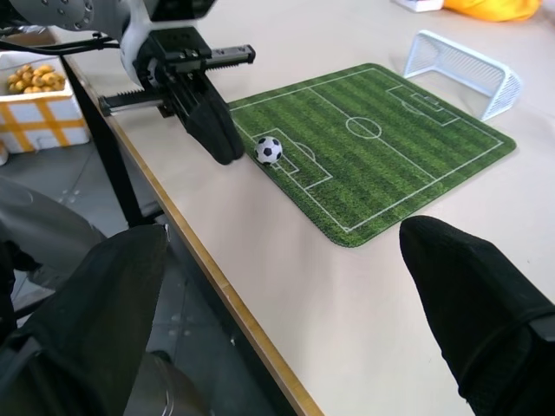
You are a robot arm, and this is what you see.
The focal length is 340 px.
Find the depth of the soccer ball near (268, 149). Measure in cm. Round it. I'd estimate 28 cm.
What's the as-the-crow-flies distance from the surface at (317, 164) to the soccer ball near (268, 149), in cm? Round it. About 4 cm, straight-line.
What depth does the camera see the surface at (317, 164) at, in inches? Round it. It's 12 in away.
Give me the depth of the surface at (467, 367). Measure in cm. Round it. That's 7 cm.
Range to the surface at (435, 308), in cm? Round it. Looks like 8 cm.
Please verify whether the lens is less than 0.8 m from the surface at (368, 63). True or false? true
